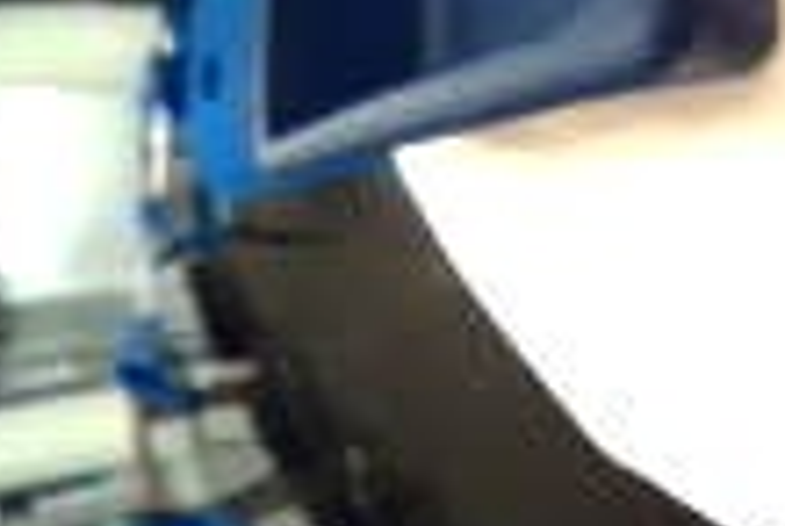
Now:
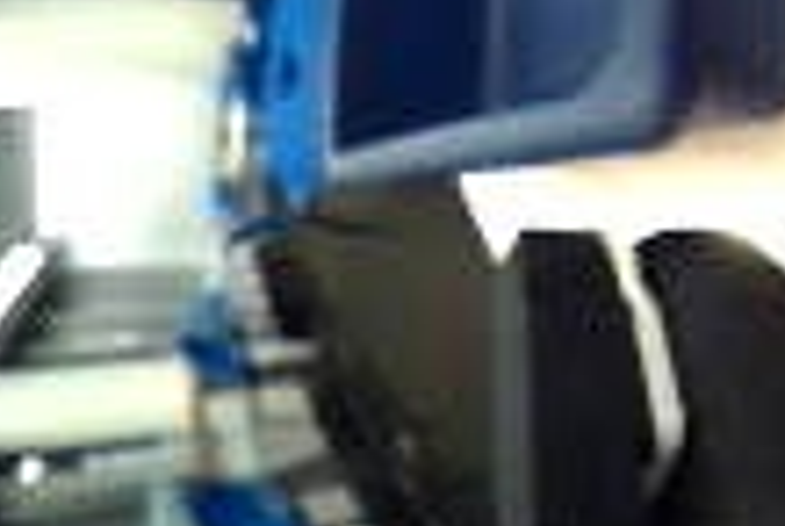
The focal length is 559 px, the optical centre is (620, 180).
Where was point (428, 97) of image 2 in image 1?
[370, 70]
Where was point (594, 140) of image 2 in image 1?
[573, 85]
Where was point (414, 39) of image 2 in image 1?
[351, 17]
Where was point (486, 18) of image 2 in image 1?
out of view
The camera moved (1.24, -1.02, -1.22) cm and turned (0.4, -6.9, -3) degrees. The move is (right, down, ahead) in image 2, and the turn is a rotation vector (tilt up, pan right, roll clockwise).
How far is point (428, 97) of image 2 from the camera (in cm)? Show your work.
In image 1: (370, 70)
Lens distortion: too large to triangulate
Estimated depth ≈ 29.0 cm
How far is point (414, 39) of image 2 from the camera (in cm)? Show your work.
In image 1: (351, 17)
Lens distortion: too large to triangulate
Estimated depth ≈ 28.6 cm
